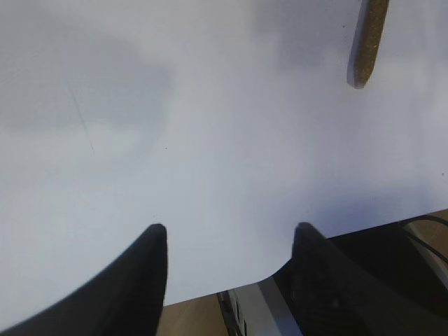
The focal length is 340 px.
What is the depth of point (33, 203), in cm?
26.6
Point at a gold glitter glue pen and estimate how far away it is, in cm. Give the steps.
Position in the image: (375, 12)
Edge pixels: (357, 40), (378, 45)
Size in pixels = sqrt((378 - 357)**2 + (45 - 40)**2) = 22 px
Real size ~ 1.5 cm
Depth = focal length * real size / size in pixels = 340 * 1.5 / 22 = 23.2 cm
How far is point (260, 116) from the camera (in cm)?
27.0
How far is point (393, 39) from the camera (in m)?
0.267
